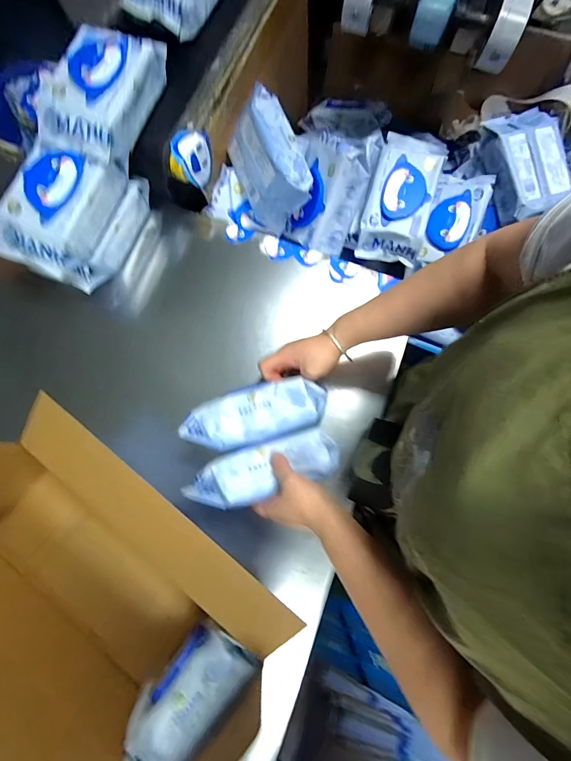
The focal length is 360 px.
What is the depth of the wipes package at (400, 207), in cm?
62.0
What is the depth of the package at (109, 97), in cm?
54.0
